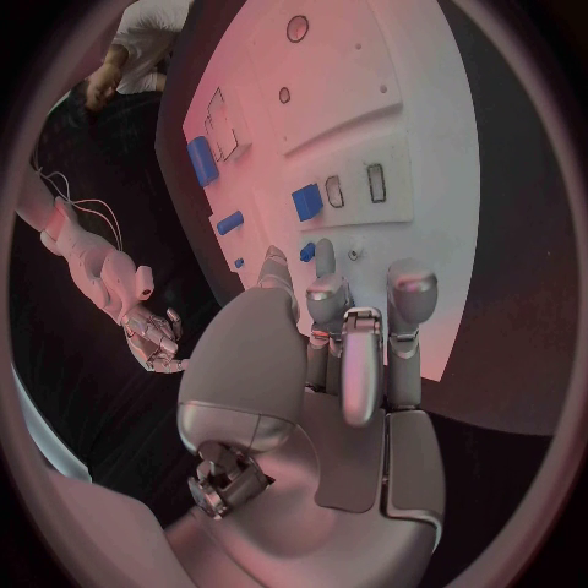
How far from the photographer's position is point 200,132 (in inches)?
7.48

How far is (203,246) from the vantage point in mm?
396

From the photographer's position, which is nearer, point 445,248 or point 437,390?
point 445,248

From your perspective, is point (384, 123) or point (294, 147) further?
point (294, 147)

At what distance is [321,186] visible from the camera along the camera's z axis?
0.134 meters

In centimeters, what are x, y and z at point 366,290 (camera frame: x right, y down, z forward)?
(7.4, -0.3, 16.9)

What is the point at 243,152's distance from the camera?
169mm

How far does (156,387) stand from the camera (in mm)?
792

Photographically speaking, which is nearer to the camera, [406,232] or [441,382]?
[406,232]

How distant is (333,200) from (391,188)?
0.163 ft

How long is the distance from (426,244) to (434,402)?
0.667 ft

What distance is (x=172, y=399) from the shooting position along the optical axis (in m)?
0.738

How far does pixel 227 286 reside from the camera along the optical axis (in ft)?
1.379

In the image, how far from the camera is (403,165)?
0.289ft

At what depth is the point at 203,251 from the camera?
0.412 metres

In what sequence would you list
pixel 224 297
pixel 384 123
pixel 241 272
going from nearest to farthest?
pixel 384 123
pixel 241 272
pixel 224 297

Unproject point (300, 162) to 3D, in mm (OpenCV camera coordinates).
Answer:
(3, -100, 139)

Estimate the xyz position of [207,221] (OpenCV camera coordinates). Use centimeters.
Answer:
(-19.2, -12.6, 31.6)

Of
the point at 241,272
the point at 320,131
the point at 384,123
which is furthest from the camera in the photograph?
the point at 241,272

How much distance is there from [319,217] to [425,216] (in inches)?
3.68

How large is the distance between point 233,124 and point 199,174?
3.67 inches

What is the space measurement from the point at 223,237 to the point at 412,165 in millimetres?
289

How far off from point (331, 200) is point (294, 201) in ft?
0.107
